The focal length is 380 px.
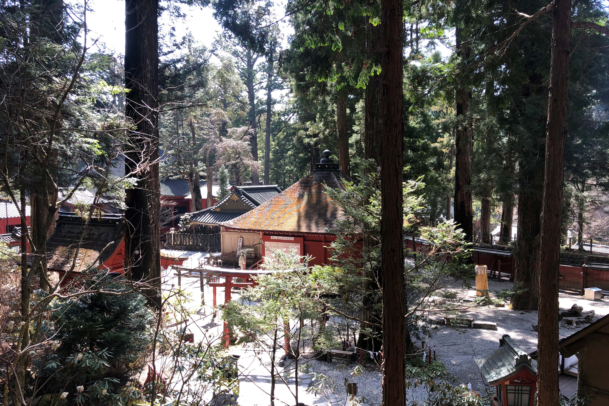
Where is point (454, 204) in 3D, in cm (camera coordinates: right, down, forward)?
(653, 6, 1656)

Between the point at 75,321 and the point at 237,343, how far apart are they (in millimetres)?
2697

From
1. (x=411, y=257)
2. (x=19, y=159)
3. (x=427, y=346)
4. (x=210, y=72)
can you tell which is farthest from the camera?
(x=210, y=72)

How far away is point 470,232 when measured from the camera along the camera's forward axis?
1595 centimetres

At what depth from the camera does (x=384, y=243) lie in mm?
4379

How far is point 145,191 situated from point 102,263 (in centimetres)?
286

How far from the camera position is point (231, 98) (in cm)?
2284

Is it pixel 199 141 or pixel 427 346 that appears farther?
pixel 199 141

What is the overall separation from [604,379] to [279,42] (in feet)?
49.5

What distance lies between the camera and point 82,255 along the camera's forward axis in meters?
9.61

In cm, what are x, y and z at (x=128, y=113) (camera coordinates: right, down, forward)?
(-354, -181, 767)

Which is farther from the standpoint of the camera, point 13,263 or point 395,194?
point 13,263

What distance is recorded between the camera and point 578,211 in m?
18.2

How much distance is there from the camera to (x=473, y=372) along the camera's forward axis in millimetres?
7551

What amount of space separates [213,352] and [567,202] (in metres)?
10.7

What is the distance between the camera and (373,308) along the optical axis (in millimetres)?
7230

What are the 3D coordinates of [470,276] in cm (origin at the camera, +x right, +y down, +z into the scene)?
(269, 119, 619)

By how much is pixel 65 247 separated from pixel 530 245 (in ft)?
43.0

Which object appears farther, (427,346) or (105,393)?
(427,346)

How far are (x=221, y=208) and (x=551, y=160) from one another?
58.8ft

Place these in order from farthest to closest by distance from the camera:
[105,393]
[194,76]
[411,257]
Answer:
[411,257] > [194,76] > [105,393]

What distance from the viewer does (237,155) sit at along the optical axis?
27312mm

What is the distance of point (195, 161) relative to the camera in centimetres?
2697
